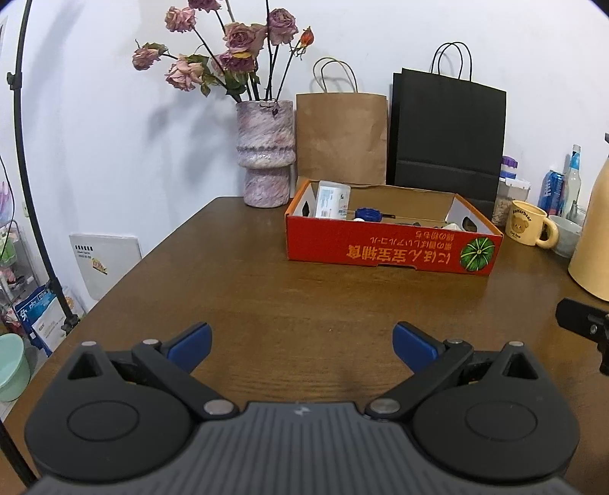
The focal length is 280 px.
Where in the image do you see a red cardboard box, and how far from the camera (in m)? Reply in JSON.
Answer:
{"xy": [388, 248], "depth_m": 0.386}

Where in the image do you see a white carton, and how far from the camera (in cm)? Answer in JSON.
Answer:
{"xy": [332, 199], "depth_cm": 45.5}

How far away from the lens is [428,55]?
51.0cm

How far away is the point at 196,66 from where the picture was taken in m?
0.425

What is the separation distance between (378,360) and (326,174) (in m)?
0.468

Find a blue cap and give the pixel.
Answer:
[367, 214]

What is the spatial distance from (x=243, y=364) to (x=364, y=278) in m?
0.204

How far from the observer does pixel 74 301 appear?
3.423ft

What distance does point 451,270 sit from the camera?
1.273ft

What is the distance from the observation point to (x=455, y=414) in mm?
51

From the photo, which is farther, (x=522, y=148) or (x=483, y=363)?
(x=522, y=148)

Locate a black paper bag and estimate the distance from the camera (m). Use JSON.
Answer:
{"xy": [447, 141], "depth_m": 0.509}

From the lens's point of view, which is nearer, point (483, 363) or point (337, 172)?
point (483, 363)

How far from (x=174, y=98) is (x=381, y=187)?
596 millimetres

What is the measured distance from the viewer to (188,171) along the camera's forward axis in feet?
2.403

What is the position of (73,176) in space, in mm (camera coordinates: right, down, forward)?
(-863, -291, 776)

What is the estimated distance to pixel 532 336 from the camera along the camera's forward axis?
256mm

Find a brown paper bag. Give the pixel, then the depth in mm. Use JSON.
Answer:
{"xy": [341, 137], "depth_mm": 584}

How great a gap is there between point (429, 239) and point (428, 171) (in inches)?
9.84

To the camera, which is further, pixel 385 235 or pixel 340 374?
pixel 385 235

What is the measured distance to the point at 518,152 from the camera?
0.576 m

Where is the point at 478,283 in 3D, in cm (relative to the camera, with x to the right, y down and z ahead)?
(26.1, 4.4, 36.4)
